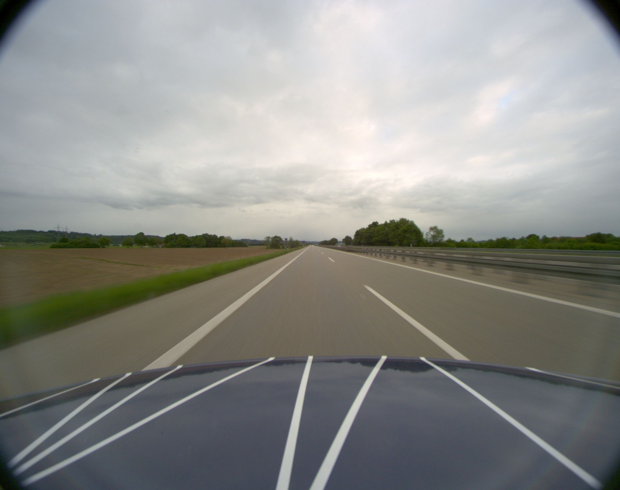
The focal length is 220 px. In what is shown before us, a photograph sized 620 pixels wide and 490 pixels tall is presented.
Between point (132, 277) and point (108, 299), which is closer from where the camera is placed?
point (108, 299)

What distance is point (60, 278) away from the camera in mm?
22850

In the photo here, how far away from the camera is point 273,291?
8095mm

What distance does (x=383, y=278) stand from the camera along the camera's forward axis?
10489 mm

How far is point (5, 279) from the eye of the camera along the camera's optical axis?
22.1 m

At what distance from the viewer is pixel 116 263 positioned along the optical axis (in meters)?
40.6

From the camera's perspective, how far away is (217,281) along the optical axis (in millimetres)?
10990

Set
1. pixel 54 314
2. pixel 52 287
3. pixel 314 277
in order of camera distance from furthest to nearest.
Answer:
pixel 52 287 > pixel 314 277 > pixel 54 314

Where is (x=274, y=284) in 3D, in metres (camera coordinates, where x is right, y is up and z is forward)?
(-1.60, -1.59, 9.32)

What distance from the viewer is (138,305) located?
254 inches

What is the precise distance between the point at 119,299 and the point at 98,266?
4041 cm

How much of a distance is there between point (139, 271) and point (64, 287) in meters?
10.6

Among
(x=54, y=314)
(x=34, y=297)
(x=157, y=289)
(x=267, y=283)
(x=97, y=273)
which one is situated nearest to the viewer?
(x=54, y=314)

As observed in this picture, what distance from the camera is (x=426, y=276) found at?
34.1ft

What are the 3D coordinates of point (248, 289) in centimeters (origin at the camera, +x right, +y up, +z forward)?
(-242, -163, 844)

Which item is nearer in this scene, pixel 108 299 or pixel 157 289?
pixel 108 299

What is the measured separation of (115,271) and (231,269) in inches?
993

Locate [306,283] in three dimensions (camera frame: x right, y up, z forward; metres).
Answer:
(-0.22, -1.55, 9.33)

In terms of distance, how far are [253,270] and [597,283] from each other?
14.4m

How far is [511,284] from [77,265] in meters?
53.0

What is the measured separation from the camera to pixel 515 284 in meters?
8.43

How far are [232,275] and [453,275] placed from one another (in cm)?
1165
